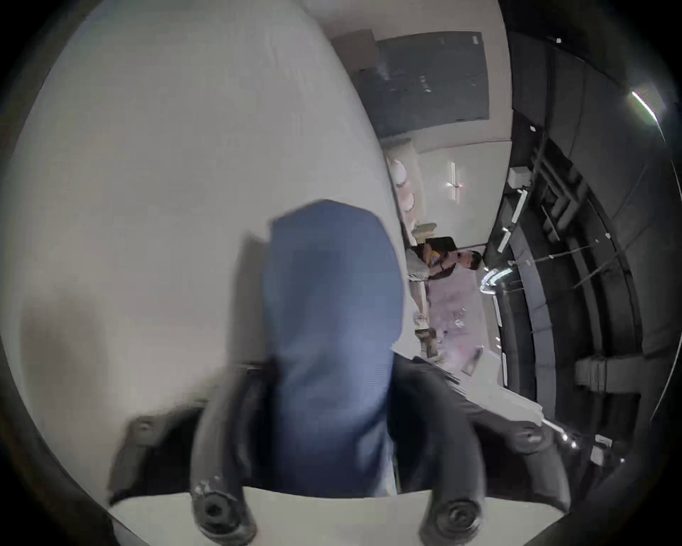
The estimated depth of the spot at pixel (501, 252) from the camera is 4.1 metres.
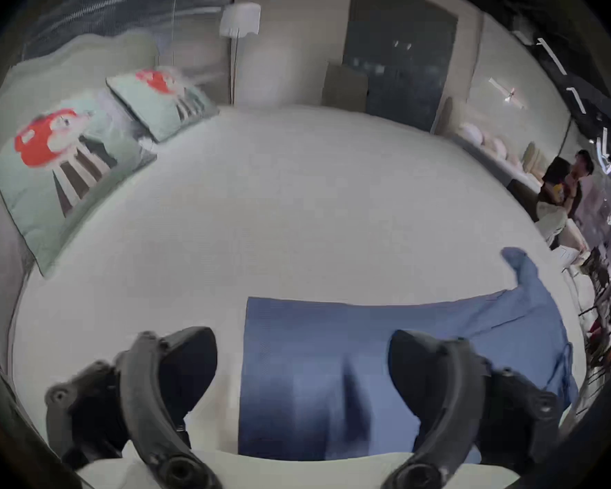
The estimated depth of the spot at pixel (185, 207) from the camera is 0.3 metres.
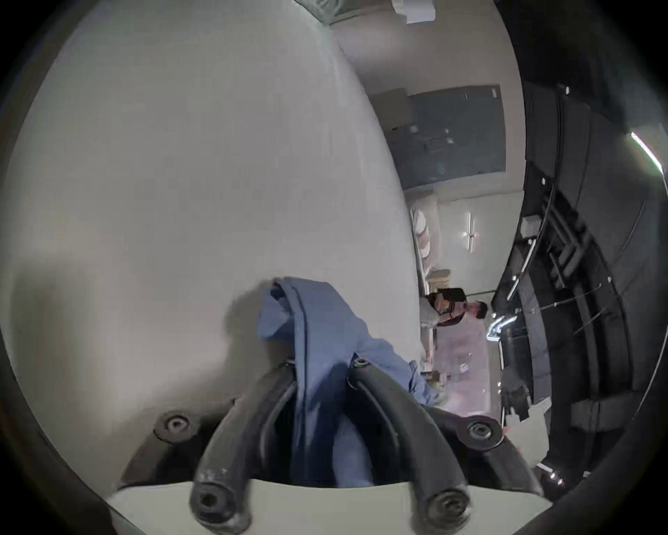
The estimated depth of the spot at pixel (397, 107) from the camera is 1.4 metres.
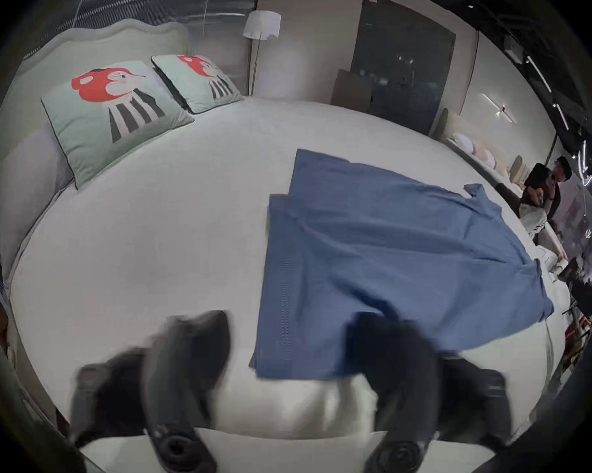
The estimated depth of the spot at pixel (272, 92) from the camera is 2.0 metres.
